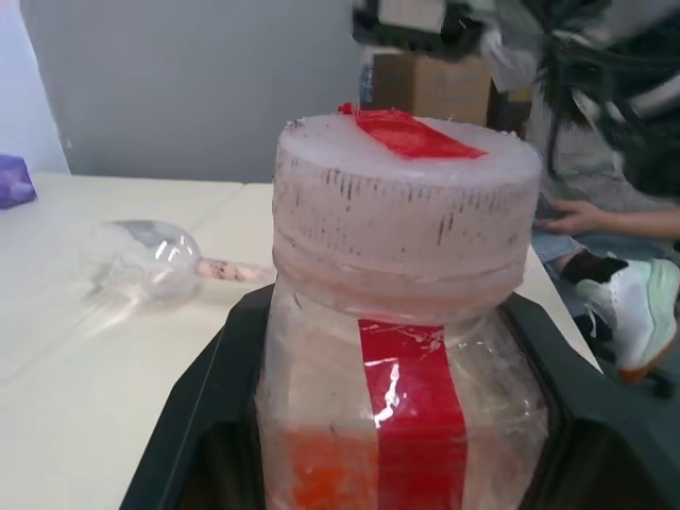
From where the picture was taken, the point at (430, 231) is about 6 cm away.
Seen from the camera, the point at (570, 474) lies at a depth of 6 cm.
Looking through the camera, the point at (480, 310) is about 7 cm away.
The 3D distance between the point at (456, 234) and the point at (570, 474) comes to 4 cm.
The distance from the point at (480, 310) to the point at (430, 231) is 2 cm.
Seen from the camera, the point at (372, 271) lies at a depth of 6 cm.
